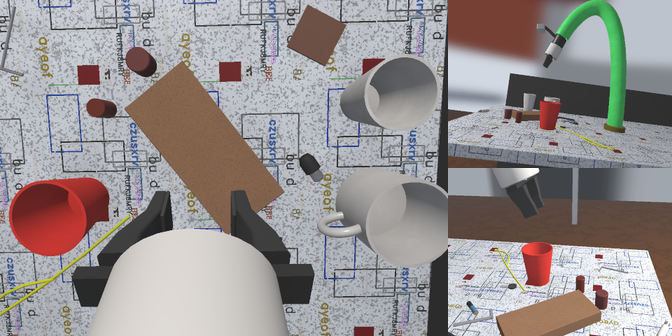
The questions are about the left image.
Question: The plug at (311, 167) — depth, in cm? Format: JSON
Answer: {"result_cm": 38.1}

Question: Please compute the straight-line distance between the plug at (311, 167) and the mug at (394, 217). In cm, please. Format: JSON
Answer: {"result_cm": 12.9}

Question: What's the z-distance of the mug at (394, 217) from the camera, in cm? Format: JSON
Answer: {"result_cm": 40.4}

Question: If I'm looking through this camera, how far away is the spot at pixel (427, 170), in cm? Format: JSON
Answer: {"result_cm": 40.0}

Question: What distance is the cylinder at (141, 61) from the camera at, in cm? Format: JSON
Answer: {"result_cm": 35.2}

